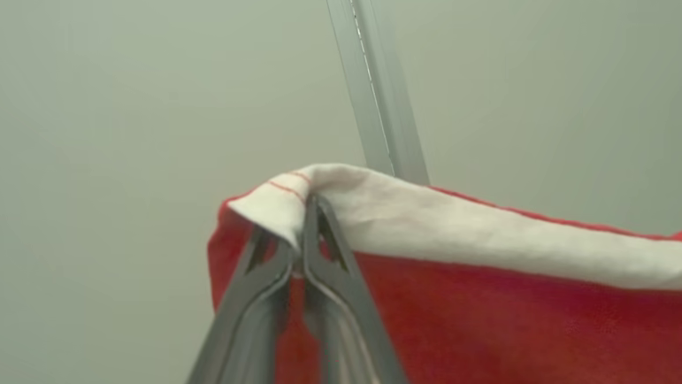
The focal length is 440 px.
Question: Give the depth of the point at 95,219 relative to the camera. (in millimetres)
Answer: 367 mm

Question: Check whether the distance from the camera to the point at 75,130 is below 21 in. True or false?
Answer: True

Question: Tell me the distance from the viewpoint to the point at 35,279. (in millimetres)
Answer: 344 mm

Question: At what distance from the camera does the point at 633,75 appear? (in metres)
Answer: 0.625 m

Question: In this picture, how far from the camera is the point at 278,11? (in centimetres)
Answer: 44.9 cm

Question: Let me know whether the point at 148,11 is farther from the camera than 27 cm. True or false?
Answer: True

